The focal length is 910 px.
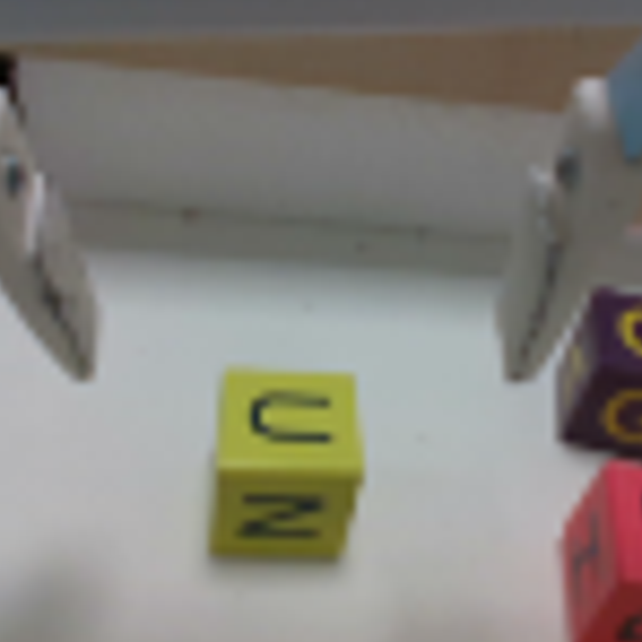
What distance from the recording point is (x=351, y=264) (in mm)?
336

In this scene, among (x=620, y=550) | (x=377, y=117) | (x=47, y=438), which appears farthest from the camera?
(x=377, y=117)

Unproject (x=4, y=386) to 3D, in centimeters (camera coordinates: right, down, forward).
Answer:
(-9.4, 1.9, 27.3)

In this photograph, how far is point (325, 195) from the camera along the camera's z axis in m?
0.34

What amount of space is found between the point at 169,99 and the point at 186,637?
0.17 metres

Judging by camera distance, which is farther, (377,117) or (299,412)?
(377,117)

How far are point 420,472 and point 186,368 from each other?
0.08 metres

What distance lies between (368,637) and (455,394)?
0.304ft

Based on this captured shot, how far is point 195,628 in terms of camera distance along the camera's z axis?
226 mm

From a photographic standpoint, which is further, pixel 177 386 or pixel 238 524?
pixel 177 386

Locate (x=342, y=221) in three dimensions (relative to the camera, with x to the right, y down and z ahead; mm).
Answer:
(8, -38, 348)

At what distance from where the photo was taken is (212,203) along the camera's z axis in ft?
1.11

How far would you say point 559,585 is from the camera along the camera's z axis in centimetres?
25.1

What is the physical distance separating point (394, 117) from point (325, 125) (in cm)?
2.4

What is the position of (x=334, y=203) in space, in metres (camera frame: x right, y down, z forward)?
(0.005, -0.044, 0.342)

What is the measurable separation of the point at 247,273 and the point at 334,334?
0.04 meters

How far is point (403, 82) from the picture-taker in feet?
0.93

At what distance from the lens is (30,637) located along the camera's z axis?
0.22 meters

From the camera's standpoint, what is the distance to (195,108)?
12.26 inches

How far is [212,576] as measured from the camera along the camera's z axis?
0.777 ft

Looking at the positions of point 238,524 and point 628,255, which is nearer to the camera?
point 238,524

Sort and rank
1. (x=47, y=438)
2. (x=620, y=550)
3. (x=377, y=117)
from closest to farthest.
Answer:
(x=620, y=550)
(x=47, y=438)
(x=377, y=117)

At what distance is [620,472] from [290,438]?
0.278 feet
